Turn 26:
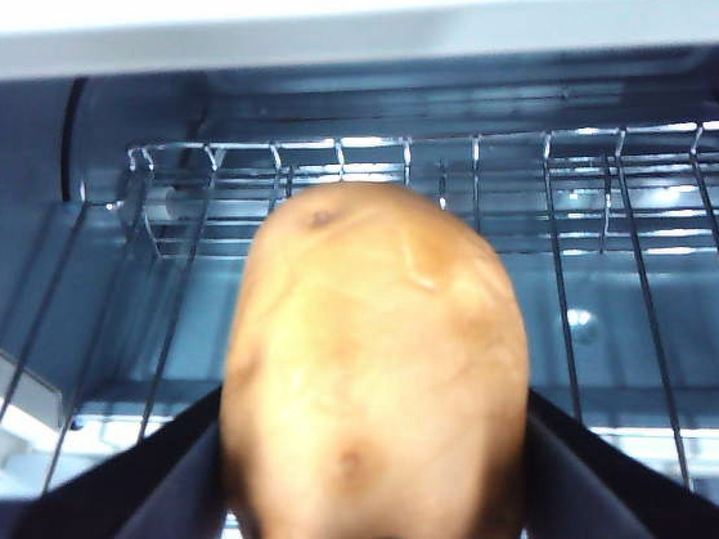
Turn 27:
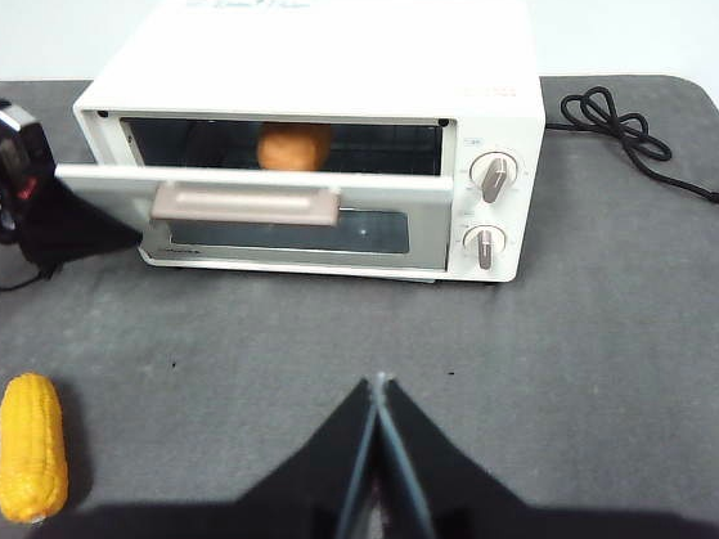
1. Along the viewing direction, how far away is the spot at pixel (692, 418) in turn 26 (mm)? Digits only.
189
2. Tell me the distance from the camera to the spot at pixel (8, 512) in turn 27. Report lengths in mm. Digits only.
400
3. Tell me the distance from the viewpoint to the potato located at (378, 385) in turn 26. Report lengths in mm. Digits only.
84
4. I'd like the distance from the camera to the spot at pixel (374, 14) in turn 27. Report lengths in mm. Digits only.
544
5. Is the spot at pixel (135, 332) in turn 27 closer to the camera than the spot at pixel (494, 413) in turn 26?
no
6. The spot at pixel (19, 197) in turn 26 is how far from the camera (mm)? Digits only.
184
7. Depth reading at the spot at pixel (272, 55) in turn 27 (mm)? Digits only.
493
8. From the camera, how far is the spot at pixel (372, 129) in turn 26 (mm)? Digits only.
281
